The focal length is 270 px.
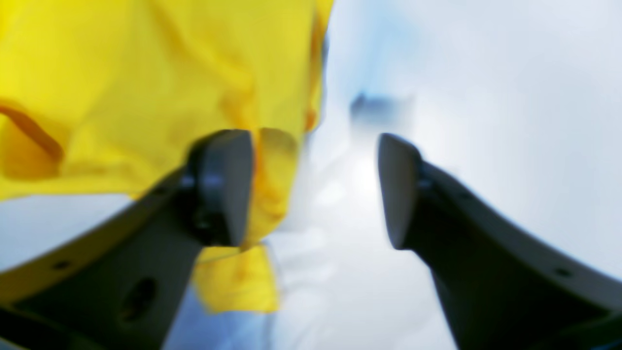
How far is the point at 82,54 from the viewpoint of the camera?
0.16m

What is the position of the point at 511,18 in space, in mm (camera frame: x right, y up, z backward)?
(107, 84, -141)

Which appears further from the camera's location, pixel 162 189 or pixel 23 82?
pixel 23 82

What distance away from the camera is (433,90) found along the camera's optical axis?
0.526 feet

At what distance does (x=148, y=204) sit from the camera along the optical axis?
0.07 m

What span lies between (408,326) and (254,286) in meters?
0.14

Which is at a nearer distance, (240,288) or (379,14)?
(379,14)

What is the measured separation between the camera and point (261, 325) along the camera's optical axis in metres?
0.25

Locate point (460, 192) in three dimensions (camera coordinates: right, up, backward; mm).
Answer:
(41, -5, -74)

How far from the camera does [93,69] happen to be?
165 millimetres

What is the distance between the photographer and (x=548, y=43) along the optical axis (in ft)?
0.47

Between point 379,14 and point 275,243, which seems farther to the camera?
point 275,243

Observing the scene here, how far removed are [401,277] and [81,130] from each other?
0.840 ft

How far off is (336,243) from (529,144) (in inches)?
5.73

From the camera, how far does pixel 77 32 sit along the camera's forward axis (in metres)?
0.16

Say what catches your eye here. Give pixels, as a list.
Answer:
- t-shirt (146,73)

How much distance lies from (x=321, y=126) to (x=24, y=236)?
28.5cm

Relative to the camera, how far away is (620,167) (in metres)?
0.17
